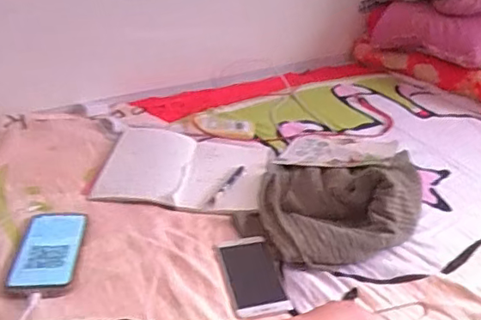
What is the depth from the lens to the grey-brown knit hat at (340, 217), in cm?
86.2
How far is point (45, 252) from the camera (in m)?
0.716
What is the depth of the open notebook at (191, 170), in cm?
95.4
